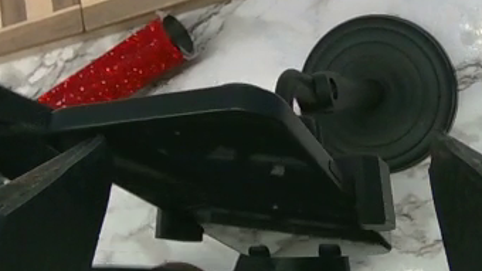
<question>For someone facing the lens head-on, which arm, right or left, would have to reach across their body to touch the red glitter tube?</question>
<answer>Left</answer>
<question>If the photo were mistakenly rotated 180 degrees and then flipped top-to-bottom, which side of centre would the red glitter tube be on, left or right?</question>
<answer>Right</answer>
